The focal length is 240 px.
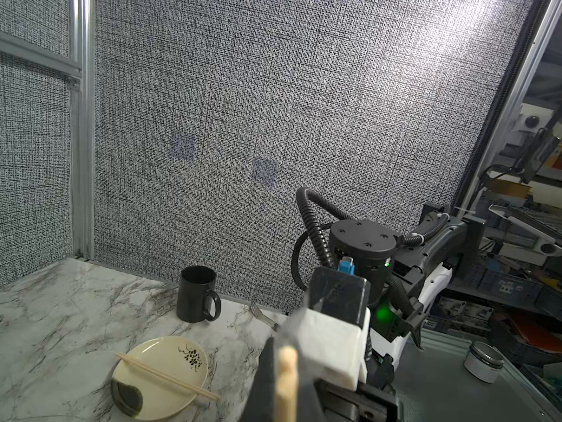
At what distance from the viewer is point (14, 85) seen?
0.485m

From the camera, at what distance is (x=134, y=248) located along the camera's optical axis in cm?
70.1

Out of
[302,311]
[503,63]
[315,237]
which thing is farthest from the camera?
[503,63]

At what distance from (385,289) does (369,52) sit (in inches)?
21.01

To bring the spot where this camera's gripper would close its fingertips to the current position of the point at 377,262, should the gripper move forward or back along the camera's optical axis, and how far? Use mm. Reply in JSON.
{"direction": "forward", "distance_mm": 94}

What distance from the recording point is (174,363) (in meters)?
0.422

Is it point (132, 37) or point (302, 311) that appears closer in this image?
point (302, 311)

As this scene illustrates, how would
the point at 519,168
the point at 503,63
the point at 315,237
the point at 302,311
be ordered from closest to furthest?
the point at 302,311 → the point at 315,237 → the point at 519,168 → the point at 503,63

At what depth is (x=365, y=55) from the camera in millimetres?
559

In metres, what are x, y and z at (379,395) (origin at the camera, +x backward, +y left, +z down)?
(-0.145, -0.061, 0.107)

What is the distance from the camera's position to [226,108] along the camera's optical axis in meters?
0.604

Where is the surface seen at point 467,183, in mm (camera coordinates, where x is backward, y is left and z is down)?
(-591, -459, -62)

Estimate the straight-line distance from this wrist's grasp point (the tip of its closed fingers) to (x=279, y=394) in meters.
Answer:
0.033

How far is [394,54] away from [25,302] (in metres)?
0.941

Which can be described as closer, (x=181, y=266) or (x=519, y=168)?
(x=519, y=168)

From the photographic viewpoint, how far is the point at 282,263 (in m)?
0.680

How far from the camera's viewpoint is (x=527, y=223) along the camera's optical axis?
0.487m

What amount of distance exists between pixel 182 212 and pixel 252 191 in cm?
21.2

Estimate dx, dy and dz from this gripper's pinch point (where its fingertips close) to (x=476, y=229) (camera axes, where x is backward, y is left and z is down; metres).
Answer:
(-0.254, -0.286, -0.026)

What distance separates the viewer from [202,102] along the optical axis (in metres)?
0.605

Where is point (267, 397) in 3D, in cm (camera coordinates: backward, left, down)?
(-6.2, 0.4, 4.6)

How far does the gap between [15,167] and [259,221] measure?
55.9 cm

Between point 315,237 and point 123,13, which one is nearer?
point 315,237

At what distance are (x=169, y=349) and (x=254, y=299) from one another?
0.300 m

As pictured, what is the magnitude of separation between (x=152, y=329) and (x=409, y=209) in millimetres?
668

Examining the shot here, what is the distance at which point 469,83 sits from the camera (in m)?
0.559

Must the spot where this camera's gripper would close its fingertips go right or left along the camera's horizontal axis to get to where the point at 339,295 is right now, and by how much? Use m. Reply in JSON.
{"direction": "right", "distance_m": 0.029}
